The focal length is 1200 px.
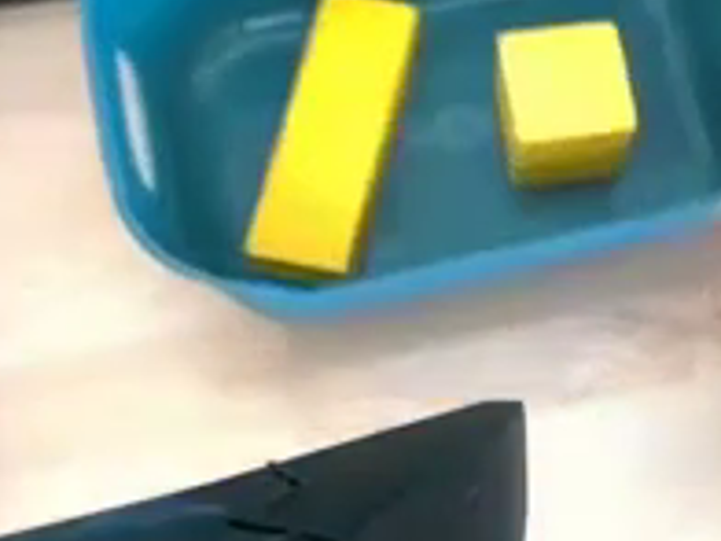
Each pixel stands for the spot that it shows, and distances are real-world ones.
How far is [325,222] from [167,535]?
0.778 feet

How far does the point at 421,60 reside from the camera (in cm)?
33.0

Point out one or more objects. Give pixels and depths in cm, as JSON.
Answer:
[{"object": "yellow cube", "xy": [564, 97], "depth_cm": 29.1}, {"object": "yellow bar", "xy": [336, 126], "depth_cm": 31.0}]

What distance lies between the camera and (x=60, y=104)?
33.9 cm

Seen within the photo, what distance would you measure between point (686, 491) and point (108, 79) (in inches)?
6.58

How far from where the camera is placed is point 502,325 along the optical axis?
12.13 inches

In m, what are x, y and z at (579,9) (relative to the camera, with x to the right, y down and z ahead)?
(0.062, -0.074, 0.331)

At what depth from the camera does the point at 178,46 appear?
323mm

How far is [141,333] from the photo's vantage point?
31.7 centimetres

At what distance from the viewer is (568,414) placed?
299 mm

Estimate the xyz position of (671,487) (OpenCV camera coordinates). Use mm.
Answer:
(78, 55, 291)

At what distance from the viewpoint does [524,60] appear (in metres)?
0.295

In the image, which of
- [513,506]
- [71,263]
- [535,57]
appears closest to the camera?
[513,506]

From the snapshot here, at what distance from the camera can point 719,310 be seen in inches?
11.96

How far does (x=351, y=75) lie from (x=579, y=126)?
62 millimetres

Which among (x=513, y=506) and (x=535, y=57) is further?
(x=535, y=57)

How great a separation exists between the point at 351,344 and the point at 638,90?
0.105 m

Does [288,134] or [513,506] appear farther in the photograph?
[288,134]
